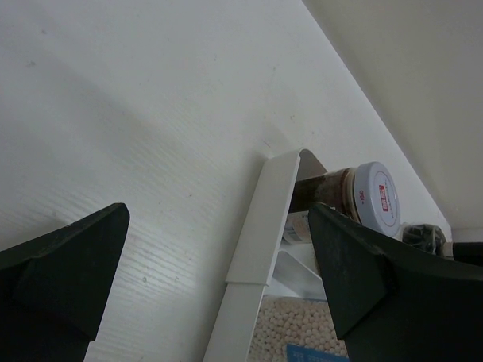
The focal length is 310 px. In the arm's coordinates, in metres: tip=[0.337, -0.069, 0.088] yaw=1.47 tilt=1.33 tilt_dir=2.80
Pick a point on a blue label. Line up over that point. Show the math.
Blue label: pixel (295, 350)
Spot straight below the gripper: (138, 230)
Gap right in the picture: about 0.093 m
Gap up in the picture: about -0.073 m
Picture right, in the arm's axes = (cos(yaw), sin(yaw)) = (cos(1.47), sin(1.47)) = (0.101, 0.995)
Picture up, in the arm's axes = (-sin(yaw), cos(yaw)) = (-0.995, 0.101)
Move = gap right * picture right + gap up * picture up = 0.093 * (0.101, 0.995) + (-0.073) * (-0.995, 0.101) = (0.082, 0.085) m
New position = tip + move = (0.337, -0.069) + (0.082, 0.085) = (0.419, 0.016) m
Length of the move = sqrt(0.082^2 + 0.085^2) = 0.118 m
Lined up already (within 0.02 m)? 0.118 >= 0.02, so no
